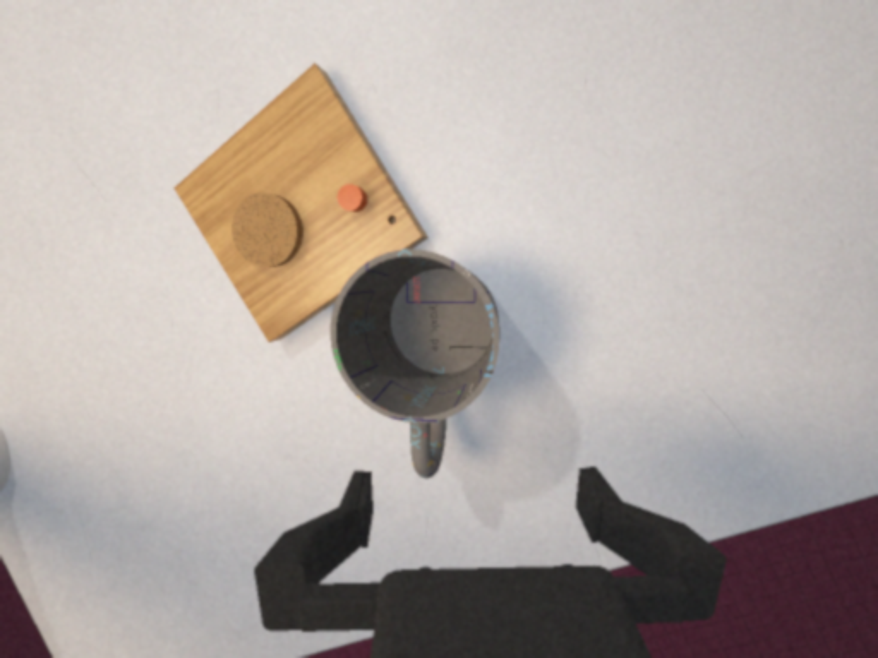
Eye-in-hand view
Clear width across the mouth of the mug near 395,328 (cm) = 7.1
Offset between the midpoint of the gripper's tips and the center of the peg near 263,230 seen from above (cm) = 16.5
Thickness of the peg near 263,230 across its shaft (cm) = 4.1
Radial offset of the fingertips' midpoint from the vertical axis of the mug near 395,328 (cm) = 5.7
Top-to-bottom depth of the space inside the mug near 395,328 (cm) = 5.8
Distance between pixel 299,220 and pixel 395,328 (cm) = 8.1
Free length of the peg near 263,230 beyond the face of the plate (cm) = 0.7
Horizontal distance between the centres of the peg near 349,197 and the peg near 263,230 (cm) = 5.5
